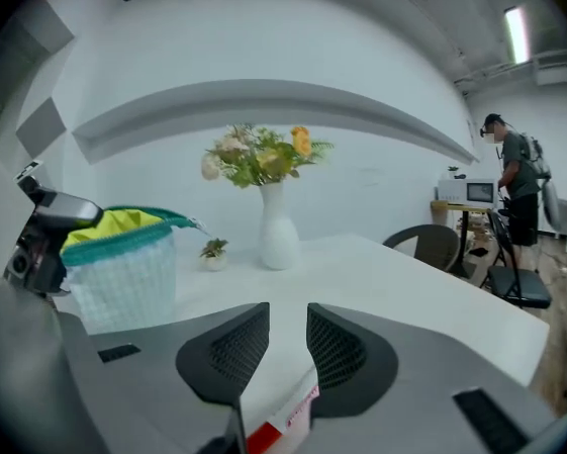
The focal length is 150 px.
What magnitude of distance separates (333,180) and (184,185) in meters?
0.76

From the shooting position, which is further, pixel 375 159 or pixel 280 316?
pixel 375 159

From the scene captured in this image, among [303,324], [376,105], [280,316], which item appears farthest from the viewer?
[376,105]

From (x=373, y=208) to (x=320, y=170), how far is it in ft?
1.50

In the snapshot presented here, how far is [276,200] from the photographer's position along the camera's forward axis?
1.115ft

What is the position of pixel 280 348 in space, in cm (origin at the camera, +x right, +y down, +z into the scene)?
(-0.4, 13.3, 14.2)

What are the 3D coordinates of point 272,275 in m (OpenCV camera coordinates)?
(-0.025, 0.107, 0.328)

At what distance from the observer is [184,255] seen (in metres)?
0.65

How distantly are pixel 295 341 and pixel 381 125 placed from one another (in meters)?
1.33

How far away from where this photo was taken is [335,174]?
2.666 feet

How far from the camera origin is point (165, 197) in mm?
599

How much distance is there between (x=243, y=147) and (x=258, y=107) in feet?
1.94

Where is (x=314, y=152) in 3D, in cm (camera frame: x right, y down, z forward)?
(6.2, -14.9, 28.2)

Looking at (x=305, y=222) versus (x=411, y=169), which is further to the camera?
(x=411, y=169)

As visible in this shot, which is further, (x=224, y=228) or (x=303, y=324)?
(x=224, y=228)

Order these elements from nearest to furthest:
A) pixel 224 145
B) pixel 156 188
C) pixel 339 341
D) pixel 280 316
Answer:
pixel 339 341, pixel 280 316, pixel 224 145, pixel 156 188

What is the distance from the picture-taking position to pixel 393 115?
0.81 m

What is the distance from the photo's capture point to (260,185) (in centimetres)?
33.8

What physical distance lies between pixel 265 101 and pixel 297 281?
33.60 inches

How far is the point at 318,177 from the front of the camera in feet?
2.59

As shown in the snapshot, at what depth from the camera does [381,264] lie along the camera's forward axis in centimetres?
28.3

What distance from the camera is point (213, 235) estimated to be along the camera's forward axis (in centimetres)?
67.7

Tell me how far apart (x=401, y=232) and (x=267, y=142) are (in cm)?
111.9
